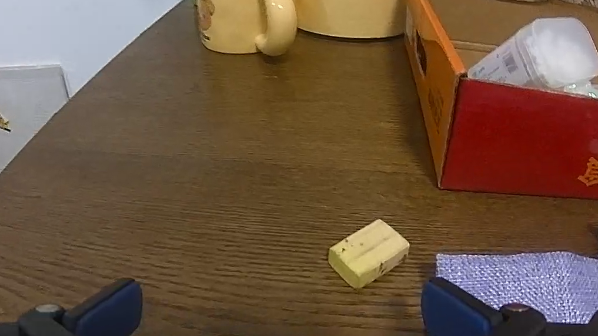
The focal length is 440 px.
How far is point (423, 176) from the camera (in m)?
0.246
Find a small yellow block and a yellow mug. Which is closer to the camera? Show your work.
Small yellow block: pixel (375, 248), depth ≈ 18.9 cm
Yellow mug: pixel (244, 2), depth ≈ 35.3 cm
Comparison: 18.9 < 35.3
Closer: small yellow block
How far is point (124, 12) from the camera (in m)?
0.707
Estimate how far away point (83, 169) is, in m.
0.264
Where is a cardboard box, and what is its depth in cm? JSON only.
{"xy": [496, 137], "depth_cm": 20.4}
